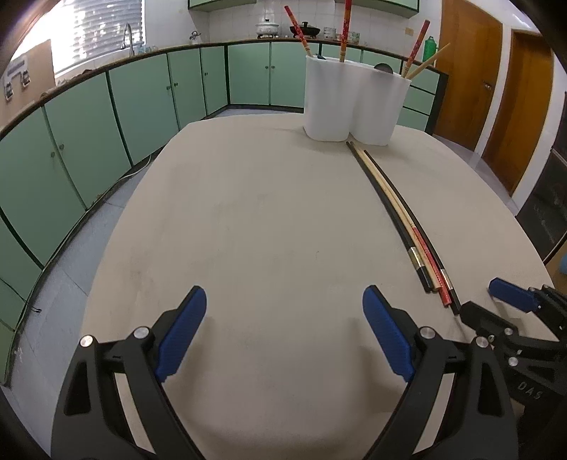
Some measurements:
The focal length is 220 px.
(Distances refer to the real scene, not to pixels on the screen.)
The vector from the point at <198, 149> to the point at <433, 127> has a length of 2.19m.
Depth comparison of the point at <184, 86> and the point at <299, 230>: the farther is the point at <184, 86>.
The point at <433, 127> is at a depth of 1.55m.
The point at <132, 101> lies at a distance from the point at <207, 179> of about 1.31m.
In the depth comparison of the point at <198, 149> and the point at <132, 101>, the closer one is the point at <198, 149>.
